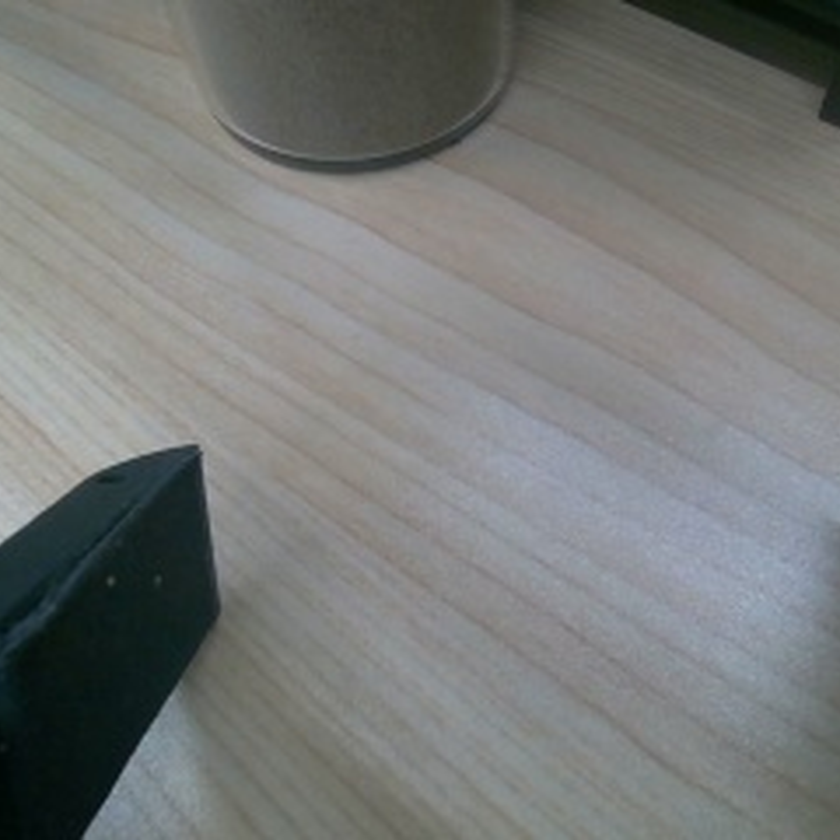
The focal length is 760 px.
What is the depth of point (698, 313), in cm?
12.7
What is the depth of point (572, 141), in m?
0.145
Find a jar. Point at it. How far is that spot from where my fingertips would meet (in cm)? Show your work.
Where the fingertips would meet: pixel (548, 464), depth ≈ 11.2 cm
Jar: pixel (344, 68), depth ≈ 12.1 cm
Ahead = object depth − fingertip depth = 12.1 − 11.2 = 0.9 cm
Right of the fingertips ≈ -3.2 cm
Down from the fingertips ≈ -6.3 cm
Distance = √(ahead² + right² + down²) = √(0.9² + (-3.2)² + (-6.3)²) = 7.1 cm
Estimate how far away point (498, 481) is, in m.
0.113
